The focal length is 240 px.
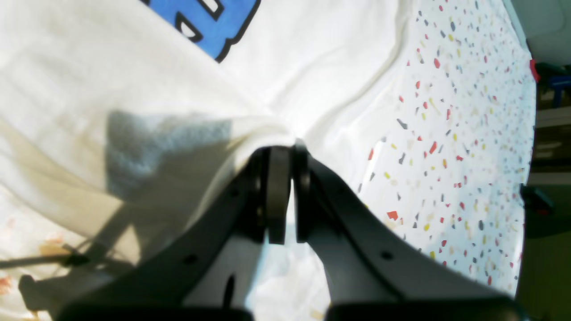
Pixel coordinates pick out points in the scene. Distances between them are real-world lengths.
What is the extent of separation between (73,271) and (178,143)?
7.2 centimetres

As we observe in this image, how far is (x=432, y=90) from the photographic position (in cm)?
27.7

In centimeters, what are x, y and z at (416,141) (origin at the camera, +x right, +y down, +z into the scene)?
(13.7, -2.0, 25.6)

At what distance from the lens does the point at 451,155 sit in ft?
0.975

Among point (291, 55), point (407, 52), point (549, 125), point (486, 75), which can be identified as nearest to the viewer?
point (291, 55)

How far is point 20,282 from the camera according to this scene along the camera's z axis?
97 millimetres

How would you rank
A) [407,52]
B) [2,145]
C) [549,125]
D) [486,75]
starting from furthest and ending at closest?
[549,125]
[486,75]
[407,52]
[2,145]

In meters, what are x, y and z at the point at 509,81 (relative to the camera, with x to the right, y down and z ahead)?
(0.391, -0.139, 0.423)

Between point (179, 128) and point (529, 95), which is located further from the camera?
point (529, 95)

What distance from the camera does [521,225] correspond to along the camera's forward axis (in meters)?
0.418

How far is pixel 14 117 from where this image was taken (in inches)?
3.80

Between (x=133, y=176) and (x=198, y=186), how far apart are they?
0.027 m

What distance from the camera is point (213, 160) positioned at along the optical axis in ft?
0.388

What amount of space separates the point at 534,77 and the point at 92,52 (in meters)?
0.755

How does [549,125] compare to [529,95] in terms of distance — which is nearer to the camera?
[529,95]

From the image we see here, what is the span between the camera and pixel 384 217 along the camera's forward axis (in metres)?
0.224

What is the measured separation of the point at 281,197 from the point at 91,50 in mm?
110

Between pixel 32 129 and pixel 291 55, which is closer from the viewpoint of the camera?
pixel 32 129

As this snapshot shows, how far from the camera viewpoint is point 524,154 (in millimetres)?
444

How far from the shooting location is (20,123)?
0.320ft

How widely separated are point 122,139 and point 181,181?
0.031 m

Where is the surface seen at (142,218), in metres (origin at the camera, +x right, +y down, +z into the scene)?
(-0.064, 0.025, 0.108)
